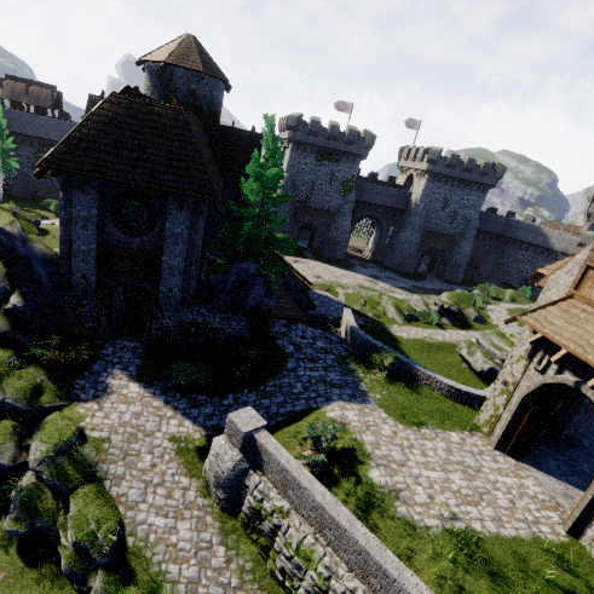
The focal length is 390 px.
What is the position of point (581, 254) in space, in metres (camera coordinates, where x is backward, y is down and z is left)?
(-13.07, -1.31, -8.97)

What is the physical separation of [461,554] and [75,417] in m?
13.1

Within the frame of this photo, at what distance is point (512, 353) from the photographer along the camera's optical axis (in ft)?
49.0

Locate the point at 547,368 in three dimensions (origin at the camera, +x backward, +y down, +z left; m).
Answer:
(-13.46, 2.41, -8.30)

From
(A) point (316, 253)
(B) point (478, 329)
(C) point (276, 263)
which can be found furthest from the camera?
(A) point (316, 253)

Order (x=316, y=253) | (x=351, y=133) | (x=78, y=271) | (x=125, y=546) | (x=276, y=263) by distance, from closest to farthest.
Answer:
(x=125, y=546)
(x=78, y=271)
(x=276, y=263)
(x=351, y=133)
(x=316, y=253)

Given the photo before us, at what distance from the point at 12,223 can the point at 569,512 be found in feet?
76.5

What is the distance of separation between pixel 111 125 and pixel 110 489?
1394cm

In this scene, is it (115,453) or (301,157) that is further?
(301,157)

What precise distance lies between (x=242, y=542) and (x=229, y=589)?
1.31 metres

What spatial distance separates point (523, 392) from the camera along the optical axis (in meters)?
13.9

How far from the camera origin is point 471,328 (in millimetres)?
31940

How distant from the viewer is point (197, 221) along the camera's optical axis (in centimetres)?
1699

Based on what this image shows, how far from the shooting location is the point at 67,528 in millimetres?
10763

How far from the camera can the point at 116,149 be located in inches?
615

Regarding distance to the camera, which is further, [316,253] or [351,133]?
[316,253]

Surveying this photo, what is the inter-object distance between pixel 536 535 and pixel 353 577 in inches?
219

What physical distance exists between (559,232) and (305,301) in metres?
48.6

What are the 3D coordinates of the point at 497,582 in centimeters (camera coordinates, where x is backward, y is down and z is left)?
(-956, 703, -491)

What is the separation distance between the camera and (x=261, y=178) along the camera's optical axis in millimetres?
19295

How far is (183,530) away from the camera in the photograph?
1157cm

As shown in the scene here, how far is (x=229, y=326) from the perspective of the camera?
18.6 m

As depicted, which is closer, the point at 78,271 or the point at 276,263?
the point at 78,271
